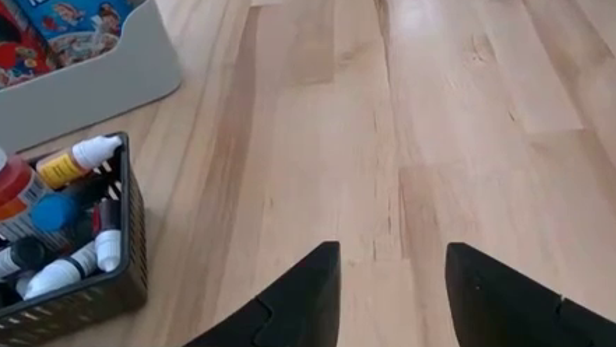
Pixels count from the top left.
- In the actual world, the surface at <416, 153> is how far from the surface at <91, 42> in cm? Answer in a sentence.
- The distance is about 30.5 cm.
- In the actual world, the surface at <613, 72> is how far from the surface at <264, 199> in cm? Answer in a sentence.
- The distance is about 28.8 cm.
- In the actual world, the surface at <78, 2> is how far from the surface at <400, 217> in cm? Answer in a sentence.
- The distance is about 31.9 cm.
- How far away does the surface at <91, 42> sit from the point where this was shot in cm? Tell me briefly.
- Maybe 42.2 cm.
